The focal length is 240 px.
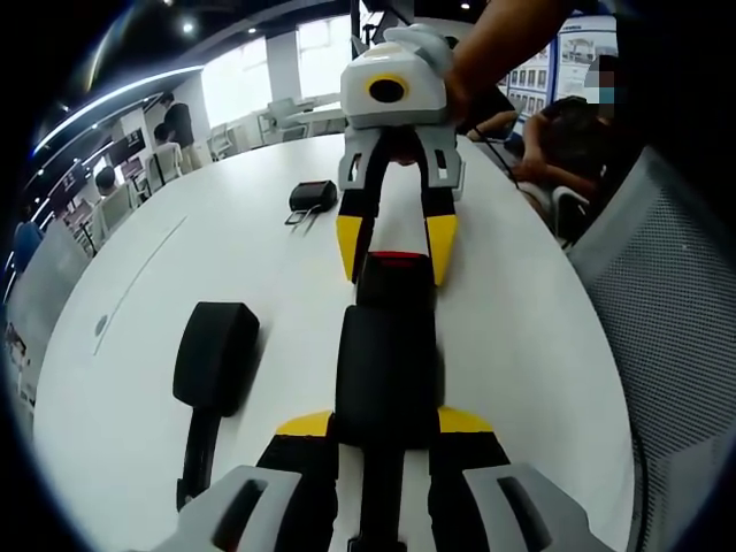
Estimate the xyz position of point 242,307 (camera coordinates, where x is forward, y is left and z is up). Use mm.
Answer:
(140, 89, -9)

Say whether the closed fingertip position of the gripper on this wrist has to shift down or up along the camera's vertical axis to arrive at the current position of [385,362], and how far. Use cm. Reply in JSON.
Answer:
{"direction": "up", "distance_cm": 2.7}

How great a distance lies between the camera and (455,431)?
0.266 feet

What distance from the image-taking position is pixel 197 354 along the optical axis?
11.8cm

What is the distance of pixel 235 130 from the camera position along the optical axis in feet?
8.16

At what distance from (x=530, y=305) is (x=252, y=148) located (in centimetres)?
422.8

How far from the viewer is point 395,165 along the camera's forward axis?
0.36 meters

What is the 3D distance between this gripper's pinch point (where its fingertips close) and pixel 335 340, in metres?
0.06

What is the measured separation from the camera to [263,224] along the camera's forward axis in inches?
10.26

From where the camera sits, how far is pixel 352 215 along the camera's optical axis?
17.3 cm

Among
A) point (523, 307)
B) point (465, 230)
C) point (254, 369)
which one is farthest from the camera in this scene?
point (465, 230)

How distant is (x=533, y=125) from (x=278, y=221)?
38.37 inches

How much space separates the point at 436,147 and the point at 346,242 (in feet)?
0.33

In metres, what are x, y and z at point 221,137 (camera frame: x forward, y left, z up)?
(2.326, 2.204, 2.178)

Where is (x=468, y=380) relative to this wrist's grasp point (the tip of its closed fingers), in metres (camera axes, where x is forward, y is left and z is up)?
(0.018, -0.050, 0.006)

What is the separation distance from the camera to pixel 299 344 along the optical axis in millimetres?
155

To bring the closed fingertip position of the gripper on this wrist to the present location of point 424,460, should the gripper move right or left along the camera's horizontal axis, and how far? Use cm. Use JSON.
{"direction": "right", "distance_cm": 2.0}

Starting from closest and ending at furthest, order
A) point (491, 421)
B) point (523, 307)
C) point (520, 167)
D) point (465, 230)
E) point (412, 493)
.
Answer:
point (412, 493)
point (491, 421)
point (523, 307)
point (465, 230)
point (520, 167)

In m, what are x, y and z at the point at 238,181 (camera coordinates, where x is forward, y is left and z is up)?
(0.395, 0.286, 0.228)

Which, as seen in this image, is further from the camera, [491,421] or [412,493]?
[491,421]

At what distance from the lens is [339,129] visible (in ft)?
6.25

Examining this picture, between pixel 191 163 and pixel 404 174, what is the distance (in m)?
3.38

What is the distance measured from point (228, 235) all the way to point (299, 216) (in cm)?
9.8

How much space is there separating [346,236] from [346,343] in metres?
0.09

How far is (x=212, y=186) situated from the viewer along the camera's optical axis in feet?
1.34

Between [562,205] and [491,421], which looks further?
[562,205]
